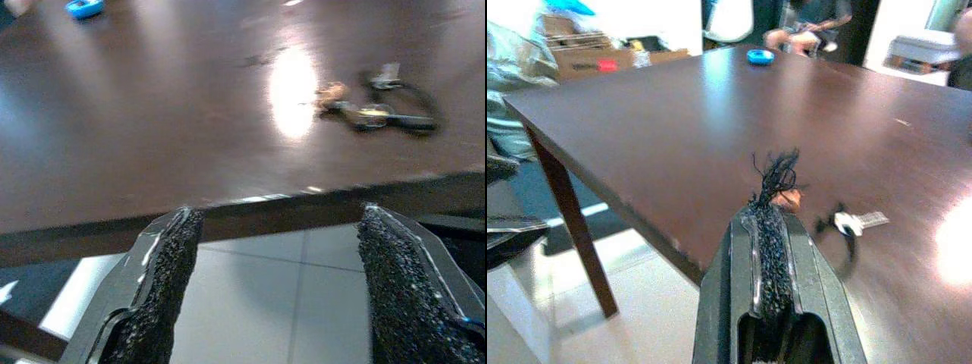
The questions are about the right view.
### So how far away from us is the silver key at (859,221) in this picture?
301 millimeters

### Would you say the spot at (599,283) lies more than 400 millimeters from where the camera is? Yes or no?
yes

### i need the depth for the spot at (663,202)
323 millimeters

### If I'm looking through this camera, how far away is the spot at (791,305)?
68 millimeters

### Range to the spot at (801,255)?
79 millimeters

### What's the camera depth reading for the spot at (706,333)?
63 millimeters

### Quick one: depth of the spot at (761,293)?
69 millimeters

